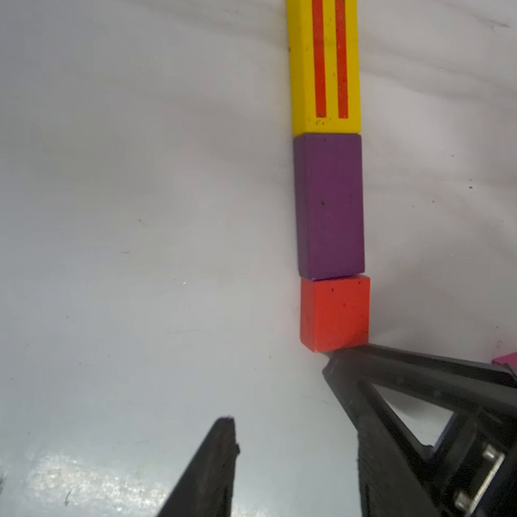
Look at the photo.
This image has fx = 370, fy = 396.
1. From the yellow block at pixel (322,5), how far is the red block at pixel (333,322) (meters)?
approx 0.13 m
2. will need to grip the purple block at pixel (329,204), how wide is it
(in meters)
Around 0.03 m across.
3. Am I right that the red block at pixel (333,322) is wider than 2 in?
nope
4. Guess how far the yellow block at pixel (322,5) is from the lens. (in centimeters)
I'd estimate 15 cm.
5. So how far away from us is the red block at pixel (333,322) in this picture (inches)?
It's roughly 6 in from the lens.
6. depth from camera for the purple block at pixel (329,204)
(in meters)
Maybe 0.16 m.
